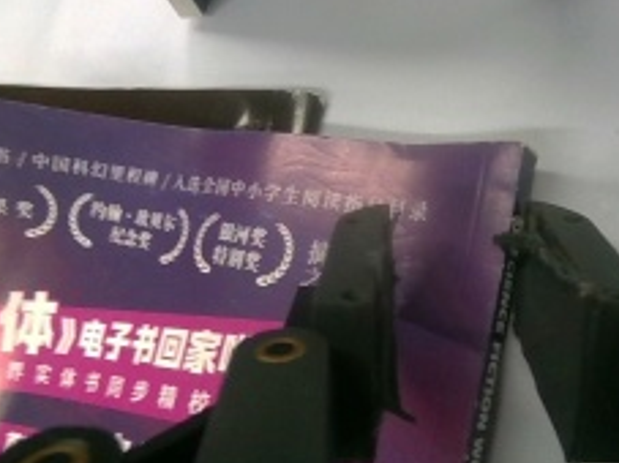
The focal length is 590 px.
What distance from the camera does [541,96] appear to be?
4.28 inches

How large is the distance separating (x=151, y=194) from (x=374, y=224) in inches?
2.49

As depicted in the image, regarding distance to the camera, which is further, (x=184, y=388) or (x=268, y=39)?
(x=268, y=39)

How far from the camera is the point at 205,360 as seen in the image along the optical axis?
124 millimetres

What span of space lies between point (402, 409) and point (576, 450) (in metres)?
0.03

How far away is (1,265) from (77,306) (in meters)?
0.02

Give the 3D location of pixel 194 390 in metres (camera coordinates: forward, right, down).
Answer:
(0.122, -0.022, 0.031)

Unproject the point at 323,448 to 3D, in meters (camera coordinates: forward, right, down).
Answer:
(0.054, 0.001, 0.019)

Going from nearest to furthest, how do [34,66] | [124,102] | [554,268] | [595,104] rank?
[554,268], [595,104], [124,102], [34,66]

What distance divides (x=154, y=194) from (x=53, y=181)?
0.03 metres

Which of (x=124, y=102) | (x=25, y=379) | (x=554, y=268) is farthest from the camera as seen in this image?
(x=124, y=102)

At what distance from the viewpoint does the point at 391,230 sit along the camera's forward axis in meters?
0.10

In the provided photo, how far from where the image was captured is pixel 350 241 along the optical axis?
88 mm

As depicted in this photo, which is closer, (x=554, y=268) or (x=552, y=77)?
(x=554, y=268)

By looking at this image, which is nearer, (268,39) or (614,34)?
(614,34)

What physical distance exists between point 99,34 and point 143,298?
113mm

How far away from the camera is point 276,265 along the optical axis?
11.8 centimetres

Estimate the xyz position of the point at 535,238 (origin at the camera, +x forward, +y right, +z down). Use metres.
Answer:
(0.081, 0.032, 0.001)

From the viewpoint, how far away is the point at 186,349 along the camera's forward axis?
128 mm

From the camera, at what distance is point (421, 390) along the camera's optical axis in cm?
9.2

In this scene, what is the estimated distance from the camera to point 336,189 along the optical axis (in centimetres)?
11.0

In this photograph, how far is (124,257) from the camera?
5.90 inches
